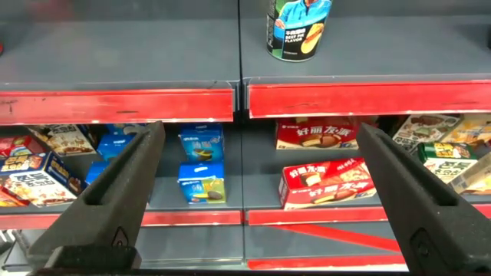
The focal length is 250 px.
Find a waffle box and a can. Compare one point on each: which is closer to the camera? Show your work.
Waffle box: at (36, 177), depth: about 54.0 cm
Can: at (297, 16), depth: about 27.0 cm
Compare the depths: 27.0 < 54.0
Closer to the camera: can
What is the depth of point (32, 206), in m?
0.643
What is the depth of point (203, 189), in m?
0.592
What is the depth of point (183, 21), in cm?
38.0
